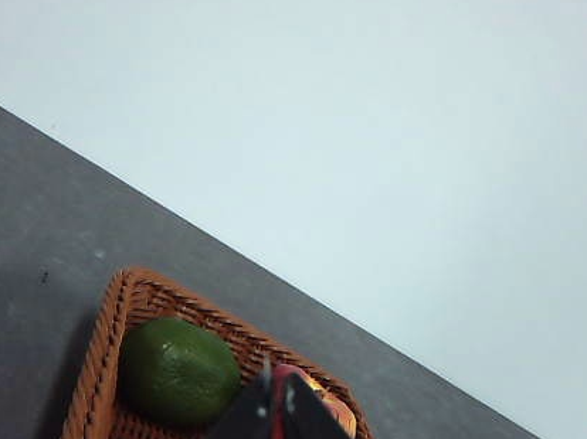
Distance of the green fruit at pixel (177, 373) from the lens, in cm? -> 36.0 centimetres
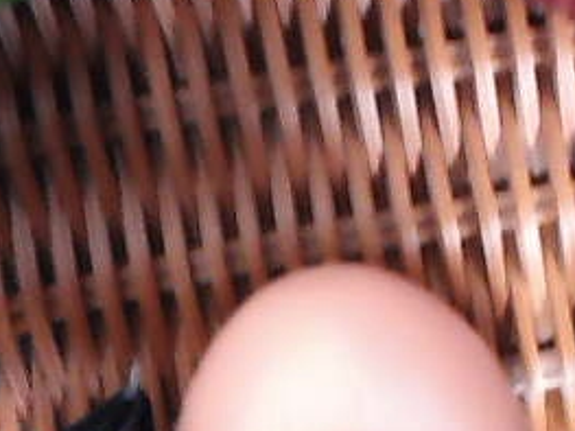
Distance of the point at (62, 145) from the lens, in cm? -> 13.4 centimetres
